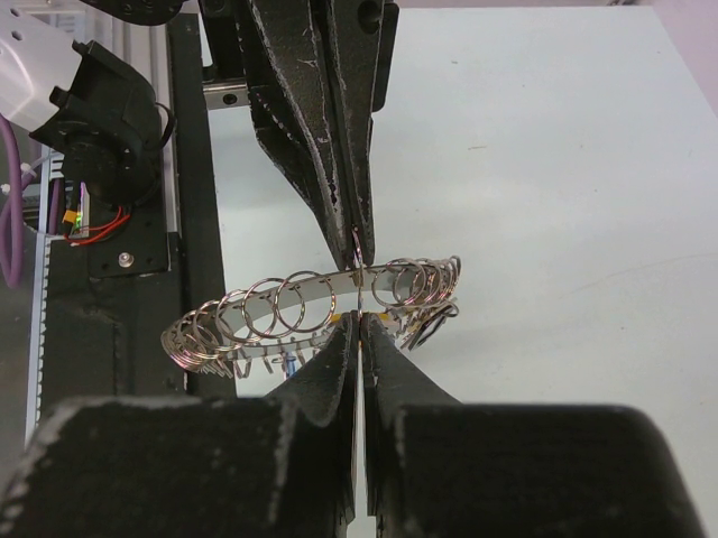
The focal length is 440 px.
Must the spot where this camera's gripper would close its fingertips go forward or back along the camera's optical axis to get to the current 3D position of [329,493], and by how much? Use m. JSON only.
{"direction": "back", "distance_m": 0.090}

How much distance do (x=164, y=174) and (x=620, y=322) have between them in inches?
20.55

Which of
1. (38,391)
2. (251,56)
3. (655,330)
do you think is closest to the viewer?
(251,56)

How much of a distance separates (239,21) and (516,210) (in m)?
0.427

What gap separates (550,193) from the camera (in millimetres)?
535

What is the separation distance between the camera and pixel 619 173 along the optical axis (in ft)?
1.855

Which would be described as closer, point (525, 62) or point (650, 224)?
point (650, 224)

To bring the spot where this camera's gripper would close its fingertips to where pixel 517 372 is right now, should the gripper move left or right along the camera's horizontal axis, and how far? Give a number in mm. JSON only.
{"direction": "right", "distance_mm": 157}

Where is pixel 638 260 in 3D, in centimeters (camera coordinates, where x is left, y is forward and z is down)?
(-32.8, 51.9, -1.4)

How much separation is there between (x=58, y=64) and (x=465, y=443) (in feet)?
1.281

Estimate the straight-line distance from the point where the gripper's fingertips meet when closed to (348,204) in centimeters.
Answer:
4.1

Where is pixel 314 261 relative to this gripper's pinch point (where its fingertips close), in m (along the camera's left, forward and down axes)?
(0.050, 0.306, -0.028)

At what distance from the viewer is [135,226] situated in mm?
430

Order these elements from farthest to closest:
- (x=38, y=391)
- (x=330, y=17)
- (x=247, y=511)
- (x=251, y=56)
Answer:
(x=38, y=391)
(x=251, y=56)
(x=330, y=17)
(x=247, y=511)

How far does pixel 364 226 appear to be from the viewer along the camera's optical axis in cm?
15.4

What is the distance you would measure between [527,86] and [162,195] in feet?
1.606

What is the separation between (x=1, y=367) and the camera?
0.373 m

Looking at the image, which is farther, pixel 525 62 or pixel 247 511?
pixel 525 62

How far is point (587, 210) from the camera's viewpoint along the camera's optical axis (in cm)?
53.4

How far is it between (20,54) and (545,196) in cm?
51.4

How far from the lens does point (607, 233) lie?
52.6cm

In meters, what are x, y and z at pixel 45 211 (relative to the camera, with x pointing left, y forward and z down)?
(0.317, 0.431, -0.061)

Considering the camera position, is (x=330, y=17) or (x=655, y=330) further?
(x=655, y=330)

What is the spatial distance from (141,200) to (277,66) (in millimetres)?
353

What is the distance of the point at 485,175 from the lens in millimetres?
530

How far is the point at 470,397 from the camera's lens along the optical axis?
42.7 centimetres

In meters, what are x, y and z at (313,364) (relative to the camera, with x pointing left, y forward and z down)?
(0.011, 0.097, 0.020)
